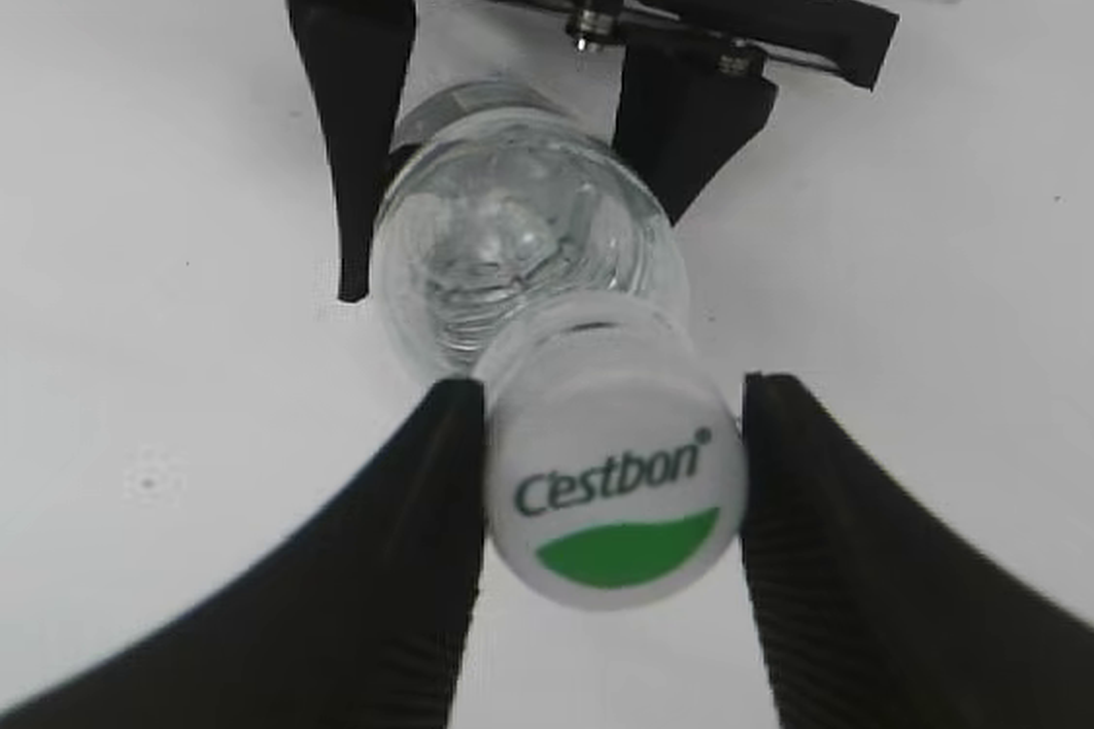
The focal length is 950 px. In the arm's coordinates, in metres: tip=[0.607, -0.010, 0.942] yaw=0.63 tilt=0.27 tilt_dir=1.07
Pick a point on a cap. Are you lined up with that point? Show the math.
Cap: pixel (613, 496)
Going straight down, the gripper lands at: (617, 454)
Gap right in the picture ≈ -0.005 m
Gap up in the picture ≈ 0.004 m
Picture right, in the arm's axes = (cos(yaw), sin(yaw)) = (cos(0.63), sin(0.63)) = (0.808, 0.589)
Picture up, in the arm's axes = (-sin(yaw), cos(yaw)) = (-0.589, 0.808)
Move = gap right · picture right + gap up · picture up = -0.005 · (0.808, 0.589) + 0.004 · (-0.589, 0.808) = (-0.006, 0.000) m
Target = tip + move = (0.607, -0.010) + (-0.006, 0.000) = (0.601, -0.010) m
Length of the move = √((-0.006)² + 0.000²) = 0.006 m
Lined up (within 0.02 m)? 0.006 < 0.02, so yes
